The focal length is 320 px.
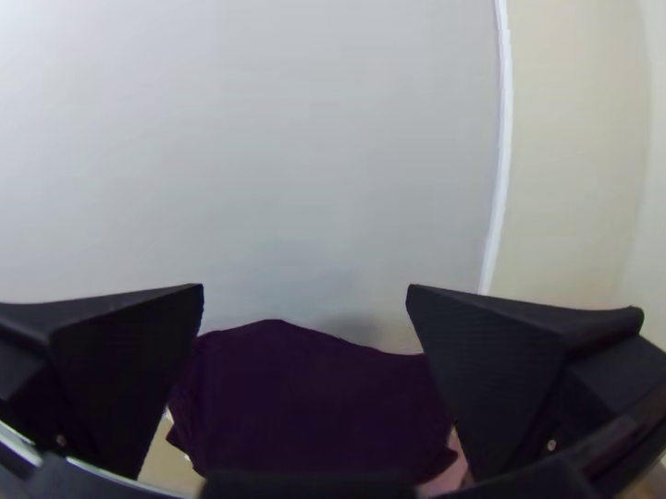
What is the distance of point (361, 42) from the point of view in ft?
1.238

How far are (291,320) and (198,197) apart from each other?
26.4 centimetres

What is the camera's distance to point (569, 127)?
42.1cm

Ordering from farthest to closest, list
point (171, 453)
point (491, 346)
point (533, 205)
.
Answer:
point (533, 205), point (171, 453), point (491, 346)

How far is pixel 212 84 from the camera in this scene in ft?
1.164

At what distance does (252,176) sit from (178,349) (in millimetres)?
374

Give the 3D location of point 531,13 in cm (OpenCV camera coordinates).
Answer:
(35.4, -38.3, 34.7)

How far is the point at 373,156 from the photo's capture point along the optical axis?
1.497 feet

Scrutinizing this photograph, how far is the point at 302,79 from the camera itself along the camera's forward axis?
0.383m

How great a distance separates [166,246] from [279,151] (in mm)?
224

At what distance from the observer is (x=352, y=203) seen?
48.1 cm

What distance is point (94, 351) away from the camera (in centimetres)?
4.9

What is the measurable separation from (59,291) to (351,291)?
21.29 inches

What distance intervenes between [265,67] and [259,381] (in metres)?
0.386

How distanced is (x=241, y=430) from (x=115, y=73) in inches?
18.28

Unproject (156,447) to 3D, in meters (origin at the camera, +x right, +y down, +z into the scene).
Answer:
(-0.277, 0.340, 0.389)

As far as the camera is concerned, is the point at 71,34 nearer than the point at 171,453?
Yes

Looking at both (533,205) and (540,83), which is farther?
(533,205)

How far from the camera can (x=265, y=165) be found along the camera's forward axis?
0.422 metres

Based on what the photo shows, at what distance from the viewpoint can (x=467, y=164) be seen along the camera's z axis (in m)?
0.503

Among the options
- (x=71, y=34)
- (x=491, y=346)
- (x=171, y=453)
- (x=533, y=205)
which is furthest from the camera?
(x=533, y=205)

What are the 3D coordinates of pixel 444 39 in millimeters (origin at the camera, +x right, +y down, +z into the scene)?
(185, -326, 401)

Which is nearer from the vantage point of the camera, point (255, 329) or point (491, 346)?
point (491, 346)
